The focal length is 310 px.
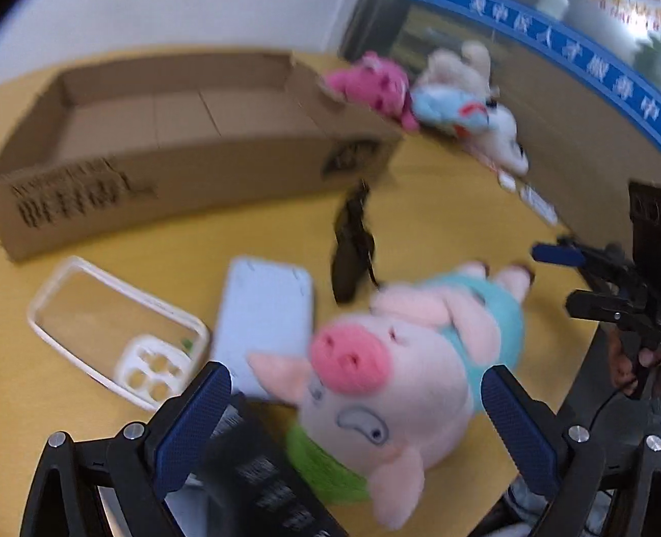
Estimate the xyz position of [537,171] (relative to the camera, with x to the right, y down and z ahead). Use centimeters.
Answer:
(48.8, -23.5, 60.7)

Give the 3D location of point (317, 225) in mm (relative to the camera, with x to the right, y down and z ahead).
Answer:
(-13, -41, 300)

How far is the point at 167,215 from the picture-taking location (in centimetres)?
23.6

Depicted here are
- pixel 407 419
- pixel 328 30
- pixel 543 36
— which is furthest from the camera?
pixel 328 30

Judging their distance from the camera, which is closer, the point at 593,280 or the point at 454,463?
the point at 454,463

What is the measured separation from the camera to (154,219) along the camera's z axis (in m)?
0.243

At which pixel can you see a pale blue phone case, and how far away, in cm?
(265, 323), 19.4 cm

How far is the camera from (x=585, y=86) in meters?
0.434

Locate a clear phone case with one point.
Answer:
(113, 323)

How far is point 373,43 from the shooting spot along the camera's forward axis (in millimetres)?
899

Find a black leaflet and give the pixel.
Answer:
(271,491)

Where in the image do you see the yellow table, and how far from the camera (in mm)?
[433,206], 395 mm

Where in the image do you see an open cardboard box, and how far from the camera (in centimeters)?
(174, 150), 18.9 centimeters

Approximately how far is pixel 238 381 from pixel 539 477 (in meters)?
0.156

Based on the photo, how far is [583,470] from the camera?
4.1cm

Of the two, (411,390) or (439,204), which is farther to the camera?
(439,204)

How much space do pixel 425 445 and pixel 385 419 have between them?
0.027 metres

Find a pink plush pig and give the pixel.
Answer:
[394,374]

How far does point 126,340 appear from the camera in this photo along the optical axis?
173 mm

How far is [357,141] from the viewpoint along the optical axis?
0.898 ft

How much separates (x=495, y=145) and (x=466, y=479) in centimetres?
61.7

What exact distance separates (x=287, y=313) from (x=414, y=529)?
0.167m

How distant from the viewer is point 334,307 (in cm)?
24.4
